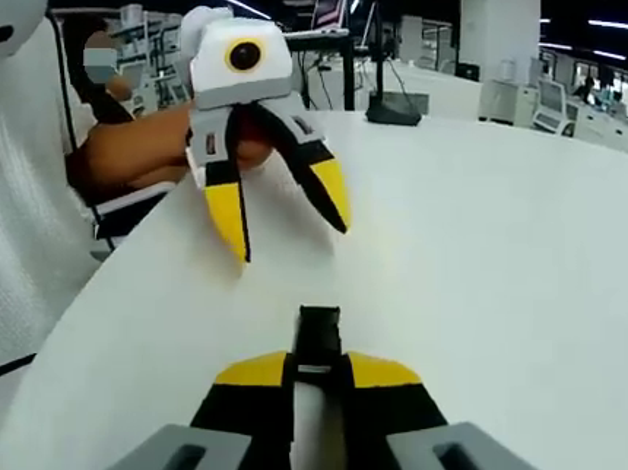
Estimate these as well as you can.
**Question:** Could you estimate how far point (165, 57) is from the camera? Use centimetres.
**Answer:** 452.4 cm

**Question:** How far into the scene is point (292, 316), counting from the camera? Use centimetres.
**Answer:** 15.8 cm

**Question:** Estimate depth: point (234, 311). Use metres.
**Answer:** 0.161 m

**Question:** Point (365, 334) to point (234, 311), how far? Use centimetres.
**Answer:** 7.1 cm

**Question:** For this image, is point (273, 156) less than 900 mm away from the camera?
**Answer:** Yes

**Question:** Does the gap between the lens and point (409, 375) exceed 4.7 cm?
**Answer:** Yes

